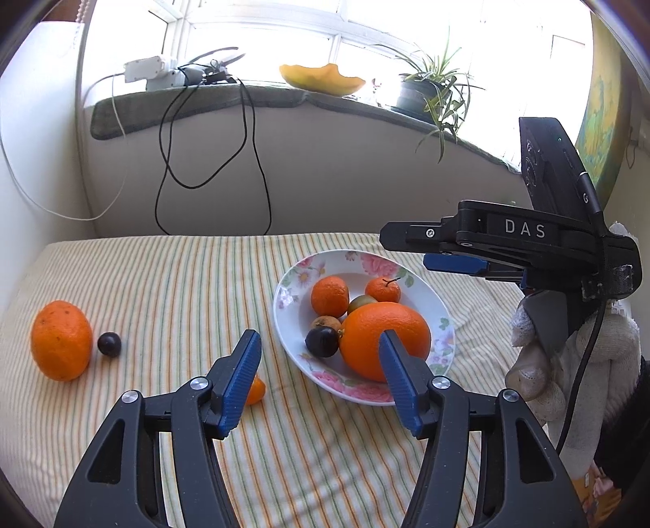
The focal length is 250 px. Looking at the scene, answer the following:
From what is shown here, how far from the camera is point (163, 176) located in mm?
385

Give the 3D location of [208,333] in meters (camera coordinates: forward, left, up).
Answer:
(0.205, 0.101, -0.058)

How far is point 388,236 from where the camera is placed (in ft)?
0.501

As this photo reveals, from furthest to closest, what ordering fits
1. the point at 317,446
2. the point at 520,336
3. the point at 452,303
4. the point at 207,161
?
1. the point at 207,161
2. the point at 452,303
3. the point at 317,446
4. the point at 520,336

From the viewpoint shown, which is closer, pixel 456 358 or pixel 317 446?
pixel 317 446

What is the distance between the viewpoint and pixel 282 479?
0.409 ft

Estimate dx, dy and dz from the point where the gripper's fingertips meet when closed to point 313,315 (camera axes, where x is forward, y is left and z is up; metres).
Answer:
(0.102, 0.006, -0.008)

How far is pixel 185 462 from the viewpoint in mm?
40

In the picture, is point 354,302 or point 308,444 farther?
point 354,302

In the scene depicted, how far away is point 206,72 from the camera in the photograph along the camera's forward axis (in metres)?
0.401

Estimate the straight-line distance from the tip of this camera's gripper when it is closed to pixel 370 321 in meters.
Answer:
0.057

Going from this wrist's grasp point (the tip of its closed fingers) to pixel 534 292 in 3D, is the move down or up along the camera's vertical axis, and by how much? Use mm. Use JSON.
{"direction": "up", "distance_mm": 20}

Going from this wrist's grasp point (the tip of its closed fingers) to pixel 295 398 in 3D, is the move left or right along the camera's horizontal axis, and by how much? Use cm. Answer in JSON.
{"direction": "left", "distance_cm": 2.0}

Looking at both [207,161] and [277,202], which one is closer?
[207,161]

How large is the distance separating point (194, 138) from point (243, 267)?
0.282 m

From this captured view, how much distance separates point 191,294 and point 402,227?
0.688 ft

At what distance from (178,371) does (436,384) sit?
19.0 cm

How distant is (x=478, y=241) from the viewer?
8.8 cm

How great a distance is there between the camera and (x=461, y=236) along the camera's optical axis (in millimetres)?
91

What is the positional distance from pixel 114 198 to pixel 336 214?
0.501 meters

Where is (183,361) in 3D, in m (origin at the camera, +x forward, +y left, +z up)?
(0.178, 0.117, -0.078)

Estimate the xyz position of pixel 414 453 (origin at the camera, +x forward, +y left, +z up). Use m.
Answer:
(0.149, -0.075, -0.147)

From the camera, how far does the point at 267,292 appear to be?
258 mm

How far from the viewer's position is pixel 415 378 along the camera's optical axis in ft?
0.258

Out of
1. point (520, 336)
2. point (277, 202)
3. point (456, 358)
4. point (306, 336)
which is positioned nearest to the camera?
point (520, 336)

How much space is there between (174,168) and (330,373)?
17.35 inches

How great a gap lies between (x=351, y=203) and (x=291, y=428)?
0.489m
